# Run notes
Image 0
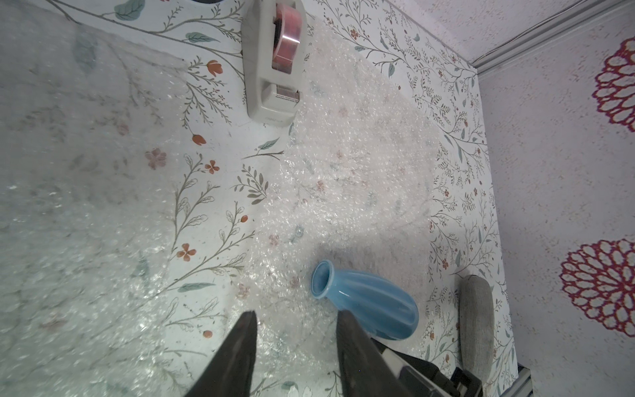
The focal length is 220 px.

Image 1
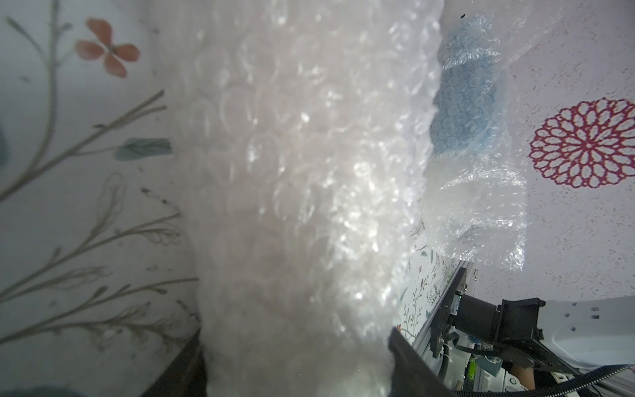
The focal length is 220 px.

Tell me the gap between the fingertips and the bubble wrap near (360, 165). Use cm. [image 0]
approx 24.3 cm
